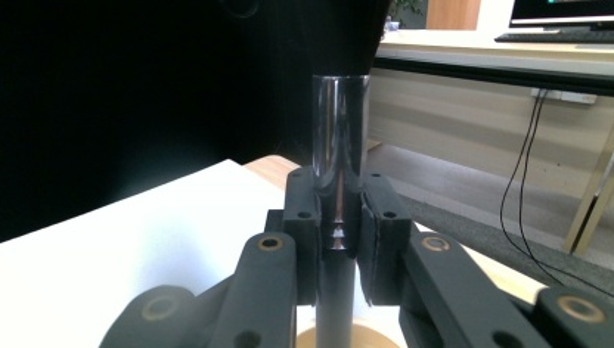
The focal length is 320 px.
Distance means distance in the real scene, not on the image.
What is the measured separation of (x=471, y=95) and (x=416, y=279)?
54.86 inches

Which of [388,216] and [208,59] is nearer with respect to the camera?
[388,216]

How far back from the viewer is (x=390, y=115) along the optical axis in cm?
158.1

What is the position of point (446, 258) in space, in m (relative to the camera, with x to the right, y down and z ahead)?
(0.028, 0.017, 0.065)

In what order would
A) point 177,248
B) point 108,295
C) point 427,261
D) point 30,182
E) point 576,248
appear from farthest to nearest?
point 576,248
point 30,182
point 177,248
point 108,295
point 427,261

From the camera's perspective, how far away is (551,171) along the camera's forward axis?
45.85 inches

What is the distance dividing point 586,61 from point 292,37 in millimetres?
987

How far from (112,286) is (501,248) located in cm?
139.3

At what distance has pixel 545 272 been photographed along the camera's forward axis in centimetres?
117.9

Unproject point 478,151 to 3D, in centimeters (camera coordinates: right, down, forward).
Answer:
(70.9, -9.4, 132.0)

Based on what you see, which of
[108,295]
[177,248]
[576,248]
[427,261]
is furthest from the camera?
[576,248]

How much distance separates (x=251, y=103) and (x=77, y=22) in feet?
2.24

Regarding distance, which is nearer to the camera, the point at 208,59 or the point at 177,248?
the point at 177,248

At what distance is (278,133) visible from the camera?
1612 millimetres

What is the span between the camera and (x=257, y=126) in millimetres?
1509

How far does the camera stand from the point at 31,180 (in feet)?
3.15

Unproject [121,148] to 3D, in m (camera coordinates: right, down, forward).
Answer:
(-0.641, -0.090, 1.101)

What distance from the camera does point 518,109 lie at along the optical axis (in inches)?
45.70

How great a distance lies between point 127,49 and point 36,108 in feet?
1.07

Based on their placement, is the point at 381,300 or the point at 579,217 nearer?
the point at 381,300

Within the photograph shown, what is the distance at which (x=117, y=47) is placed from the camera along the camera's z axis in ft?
3.39

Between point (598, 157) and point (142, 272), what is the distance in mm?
1358

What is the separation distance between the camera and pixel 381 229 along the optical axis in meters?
0.07
